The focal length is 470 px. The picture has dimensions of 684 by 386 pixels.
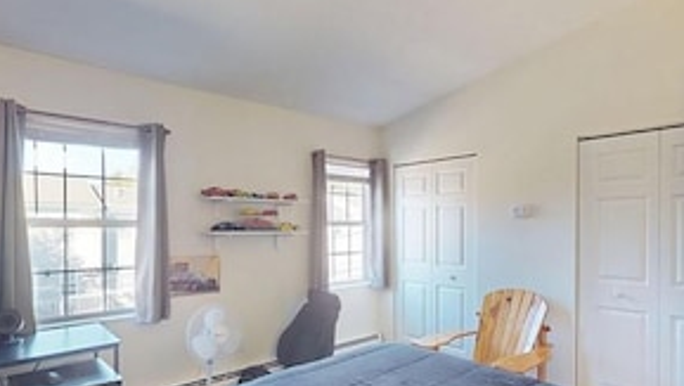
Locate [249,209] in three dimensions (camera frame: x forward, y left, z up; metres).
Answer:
(3.66, 0.78, -0.16)

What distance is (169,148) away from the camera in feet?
10.5

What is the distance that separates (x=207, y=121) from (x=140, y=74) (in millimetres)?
574

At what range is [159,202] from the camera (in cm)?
302

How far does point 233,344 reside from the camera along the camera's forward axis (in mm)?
3215

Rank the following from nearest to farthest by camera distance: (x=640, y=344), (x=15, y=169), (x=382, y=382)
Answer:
1. (x=382, y=382)
2. (x=15, y=169)
3. (x=640, y=344)

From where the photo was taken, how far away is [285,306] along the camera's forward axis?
12.8 ft

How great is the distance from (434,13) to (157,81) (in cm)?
183

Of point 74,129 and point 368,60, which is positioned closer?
point 74,129

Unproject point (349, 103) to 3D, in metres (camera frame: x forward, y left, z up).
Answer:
(4.06, 0.00, 0.72)

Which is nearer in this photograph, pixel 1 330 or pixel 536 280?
pixel 1 330

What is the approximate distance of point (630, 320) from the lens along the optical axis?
10.6ft

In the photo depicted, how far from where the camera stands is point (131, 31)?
8.46 feet

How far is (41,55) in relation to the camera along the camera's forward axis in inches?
104

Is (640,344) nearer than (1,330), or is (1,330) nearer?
(1,330)

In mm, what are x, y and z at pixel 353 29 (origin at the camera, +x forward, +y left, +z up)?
(2976, -27, 967)

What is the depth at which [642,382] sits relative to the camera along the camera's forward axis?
314 centimetres

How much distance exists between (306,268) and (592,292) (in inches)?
84.1

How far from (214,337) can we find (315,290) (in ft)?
3.26

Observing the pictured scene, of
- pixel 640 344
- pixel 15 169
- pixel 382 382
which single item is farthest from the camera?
pixel 640 344

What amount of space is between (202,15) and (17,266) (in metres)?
1.70

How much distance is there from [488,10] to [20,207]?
115 inches

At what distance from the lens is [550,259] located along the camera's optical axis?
353 cm
